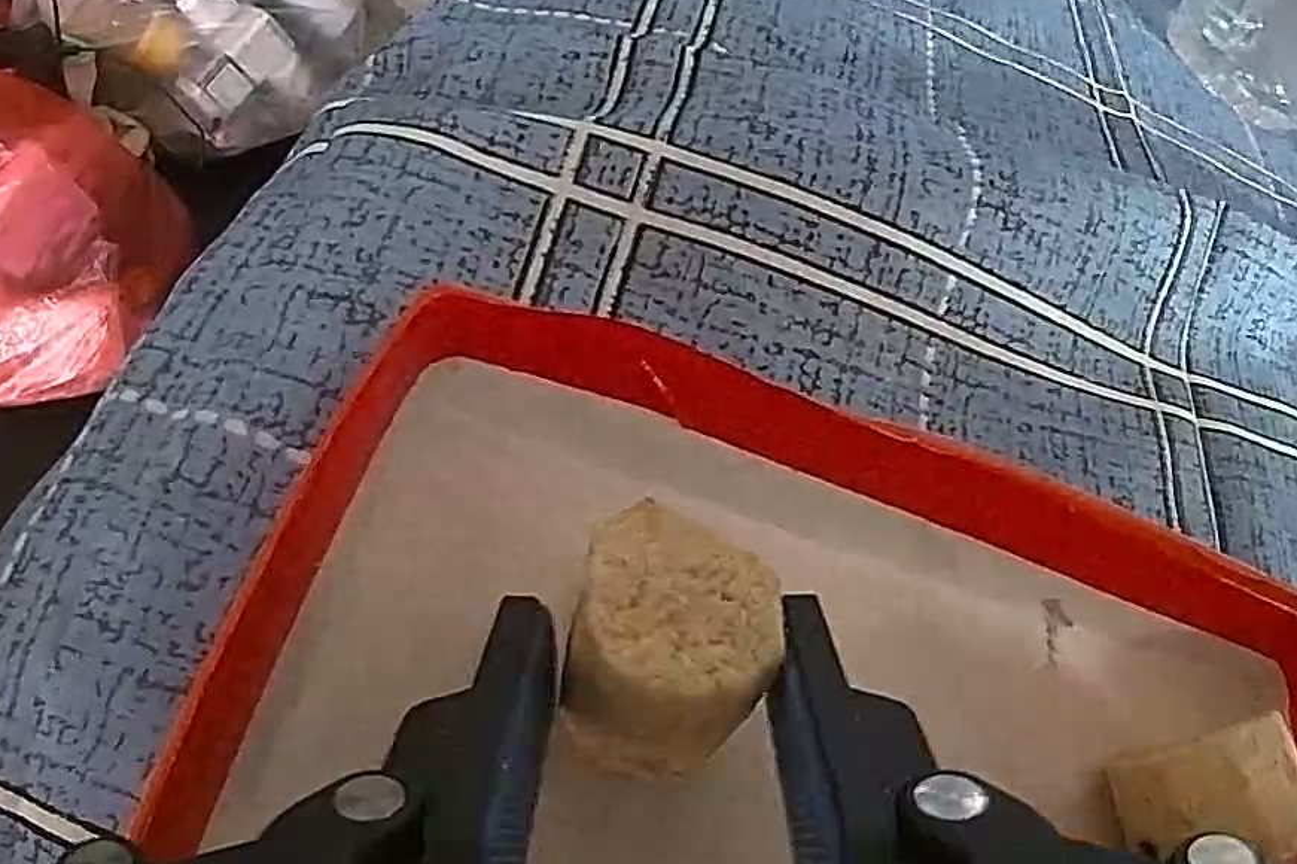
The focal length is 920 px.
The estimated width of the beige corn-like chunk at pixel [670, 656] is 2.5 centimeters.
Measured from the camera, the red tray at pixel [980, 461] is 14.3 centimeters away.
A straight line from the beige corn-like chunk at pixel [670, 656] to the red tray at pixel [980, 461] would be 6.8 centimeters long.
